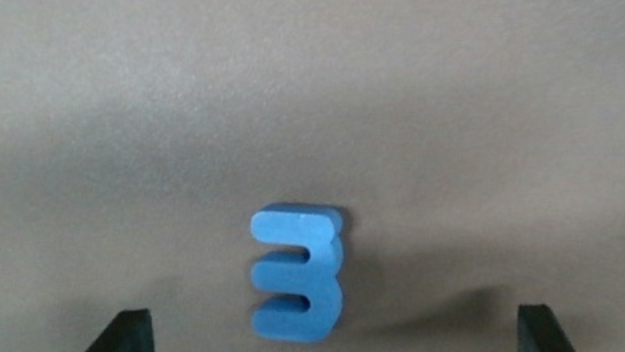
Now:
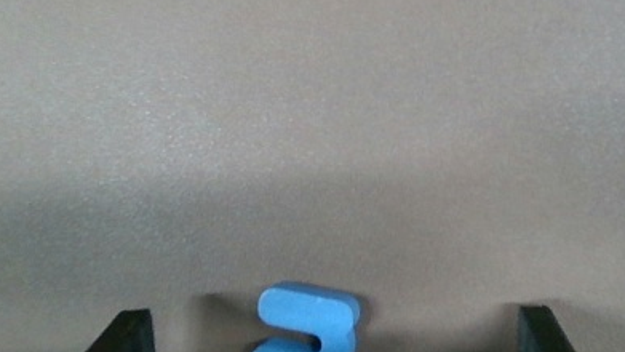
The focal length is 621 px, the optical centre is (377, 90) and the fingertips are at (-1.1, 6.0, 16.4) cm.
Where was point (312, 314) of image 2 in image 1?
[298, 229]
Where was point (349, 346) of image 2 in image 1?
[335, 252]
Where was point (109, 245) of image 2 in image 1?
[116, 192]
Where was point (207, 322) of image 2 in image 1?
[213, 243]
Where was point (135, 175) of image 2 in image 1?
[127, 127]
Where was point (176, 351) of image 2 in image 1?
[190, 271]
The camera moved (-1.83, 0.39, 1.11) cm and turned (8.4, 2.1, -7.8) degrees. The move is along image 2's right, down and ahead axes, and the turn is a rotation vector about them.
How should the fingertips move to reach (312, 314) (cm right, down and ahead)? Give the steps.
Same point in image 1: (298, 229)
Lens distortion: small
Corrected for the turn = (298, 229) rotated by (-8.4, -2.1, 7.8) degrees = (245, 315)
Parallax in x = 245 - 312 = -67 px
Pixels from centre = 245 - 377 = -132 px
Depth = (focal length * move right - pixels from centre * move ahead) / parallax = (621 * (-1.83) - (-132) * 1.11) / (-67) = (-1136.43 - (-146.52)) / (-67) = -989.91 / (-67) = 14.8 cm
Right of the camera = (x - centre x) * depth / focal length = (312 - 377) * 14.8 / 621 = -1.5 cm
Down from the camera = (y - centre y) * depth / focal length = (314 - 90) * 14.8 / 621 = 5.3 cm
From the fingertips = (right, down, depth) - fingertips = (-1.5, 5.3, 14.8) - (-1.1, 6.0, 16.4) = (-0.4, -0.7, -1.6) cm
Between the fingers? yes
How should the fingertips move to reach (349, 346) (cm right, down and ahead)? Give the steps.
Same point in image 1: (335, 252)
Lens distortion: small
Corrected for the turn = (335, 252) rotated by (-8.4, -2.1, 7.8) degrees = (280, 345)
Parallax in x = 280 - 349 = -69 px
Pixels from centre = 280 - 377 = -97 px
Depth = (focal length * move right - pixels from centre * move ahead) / parallax = (621 * (-1.83) - (-97) * 1.11) / (-69) = (-1136.43 - (-107.67)) / (-69) = -1028.76 / (-69) = 14.9 cm
Right of the camera = (x - centre x) * depth / focal length = (349 - 377) * 14.9 / 621 = -0.7 cm
Down from the camera = (y - centre y) * depth / focal length = (346 - 90) * 14.9 / 621 = 6.1 cm
From the fingertips = (right, down, depth) - fingertips = (-0.7, 6.1, 14.9) - (-1.1, 6.0, 16.4) = (0.4, 0.1, -1.5) cm
Between the fingers? yes
